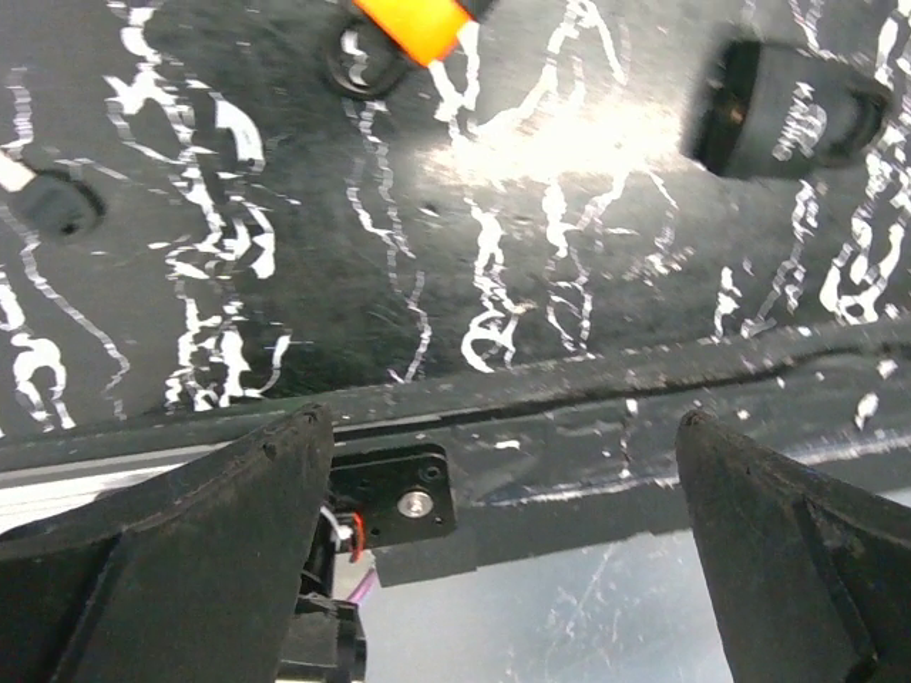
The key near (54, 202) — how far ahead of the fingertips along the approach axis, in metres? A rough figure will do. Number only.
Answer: 0.13
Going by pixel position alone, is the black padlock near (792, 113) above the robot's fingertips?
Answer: yes
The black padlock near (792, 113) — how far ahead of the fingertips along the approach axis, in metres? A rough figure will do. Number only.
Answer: 0.16
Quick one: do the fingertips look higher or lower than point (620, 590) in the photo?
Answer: higher
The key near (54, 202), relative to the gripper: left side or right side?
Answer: left
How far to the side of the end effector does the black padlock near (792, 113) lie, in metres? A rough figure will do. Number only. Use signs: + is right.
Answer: 0.12
